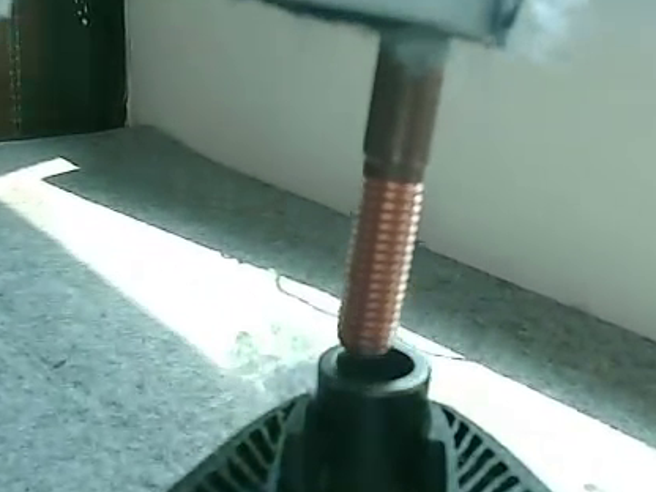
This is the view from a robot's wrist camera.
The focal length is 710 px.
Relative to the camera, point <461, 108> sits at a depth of 51.8 cm.
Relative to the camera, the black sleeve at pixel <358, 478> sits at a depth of 11.4 cm.
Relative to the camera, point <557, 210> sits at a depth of 48.7 cm.
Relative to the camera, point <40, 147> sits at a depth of 69.1 cm.
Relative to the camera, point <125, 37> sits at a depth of 75.5 cm.
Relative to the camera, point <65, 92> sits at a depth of 75.1 cm.
